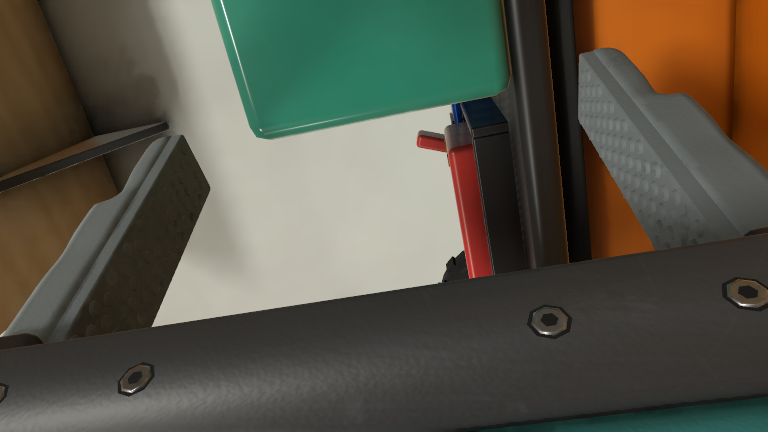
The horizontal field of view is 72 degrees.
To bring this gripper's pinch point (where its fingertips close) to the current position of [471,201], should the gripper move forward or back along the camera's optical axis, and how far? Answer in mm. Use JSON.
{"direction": "forward", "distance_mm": 69}

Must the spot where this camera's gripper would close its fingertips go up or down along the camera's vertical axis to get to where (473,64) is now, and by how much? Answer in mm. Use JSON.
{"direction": "up", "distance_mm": 21}

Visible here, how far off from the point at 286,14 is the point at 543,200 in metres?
0.102

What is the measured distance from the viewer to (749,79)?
0.177m

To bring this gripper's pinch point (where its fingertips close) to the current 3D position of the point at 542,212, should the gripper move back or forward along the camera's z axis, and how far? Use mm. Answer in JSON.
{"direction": "forward", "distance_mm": 30}

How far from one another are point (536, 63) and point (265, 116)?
0.087 metres

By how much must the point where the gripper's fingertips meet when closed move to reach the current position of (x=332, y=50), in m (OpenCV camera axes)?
(-0.014, -0.025, 0.012)

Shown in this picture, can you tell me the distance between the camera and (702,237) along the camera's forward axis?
85 mm

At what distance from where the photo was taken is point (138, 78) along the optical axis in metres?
0.515

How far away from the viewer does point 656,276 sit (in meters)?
0.061

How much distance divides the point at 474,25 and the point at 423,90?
24 mm

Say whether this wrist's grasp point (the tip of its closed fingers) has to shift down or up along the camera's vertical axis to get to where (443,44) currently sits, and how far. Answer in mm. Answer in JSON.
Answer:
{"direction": "up", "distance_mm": 26}

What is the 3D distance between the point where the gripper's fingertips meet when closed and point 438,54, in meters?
0.031

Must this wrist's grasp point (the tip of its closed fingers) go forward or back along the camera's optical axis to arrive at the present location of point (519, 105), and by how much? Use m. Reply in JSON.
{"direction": "forward", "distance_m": 0.018}

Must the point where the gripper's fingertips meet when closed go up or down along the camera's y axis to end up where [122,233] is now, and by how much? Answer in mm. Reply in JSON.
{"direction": "down", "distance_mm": 29}

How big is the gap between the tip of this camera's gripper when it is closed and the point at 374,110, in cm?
2.1

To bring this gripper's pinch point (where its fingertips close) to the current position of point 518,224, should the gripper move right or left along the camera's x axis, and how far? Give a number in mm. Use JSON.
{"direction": "right", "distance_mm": 56}

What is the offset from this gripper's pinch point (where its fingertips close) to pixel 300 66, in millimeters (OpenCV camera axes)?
(-25, -21, 15)

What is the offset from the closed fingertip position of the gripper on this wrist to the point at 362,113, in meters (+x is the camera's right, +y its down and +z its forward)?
(-0.005, -0.007, 0.020)

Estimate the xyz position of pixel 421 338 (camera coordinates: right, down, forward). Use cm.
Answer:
(0.4, 1.4, 6.1)
